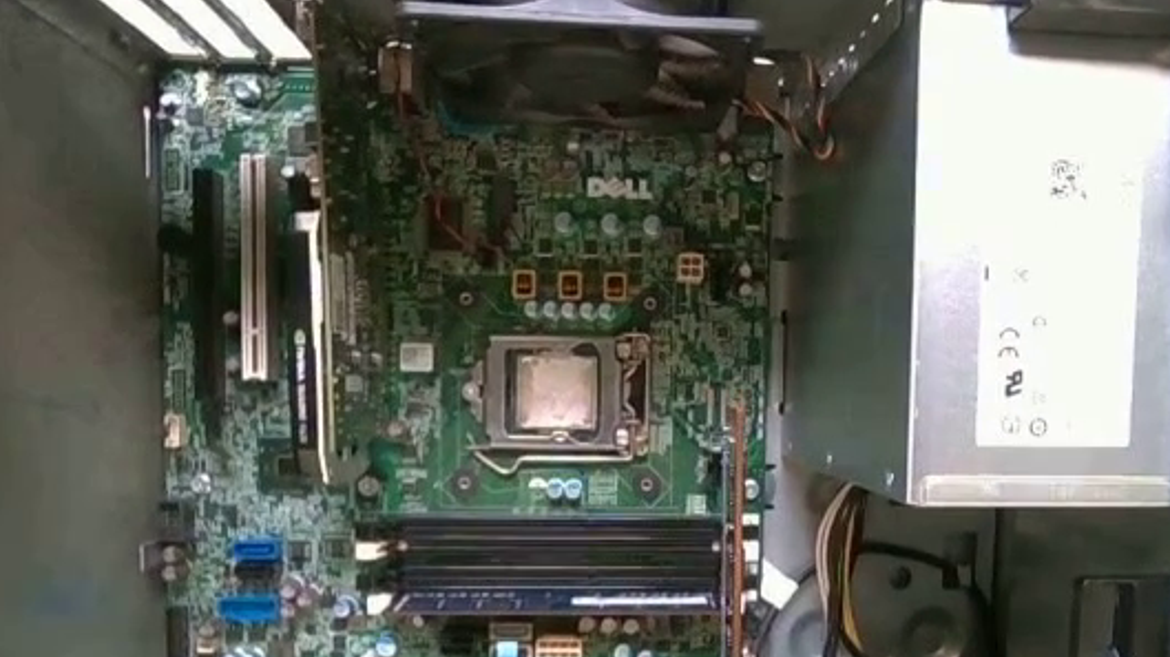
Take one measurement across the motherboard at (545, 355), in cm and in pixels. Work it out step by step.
Actual size ≈ 24.4 cm
Edges: (164, 351), (768, 358)
Size in pixels = sqrt((768 - 164)^2 + (358 - 351)^2) = 604 px
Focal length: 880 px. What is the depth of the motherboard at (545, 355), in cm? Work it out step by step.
Distance = focal length * actual size / size in pixels = 880 * 24.4 / 604 = 35.5 cm
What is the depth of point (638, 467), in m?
0.36
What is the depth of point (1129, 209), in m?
0.23
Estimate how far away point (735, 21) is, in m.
0.22
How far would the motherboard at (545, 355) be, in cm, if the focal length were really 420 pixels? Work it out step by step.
Distance = focal length * actual size / size in pixels = 420 * 24.4 / 604 = 17.0 cm
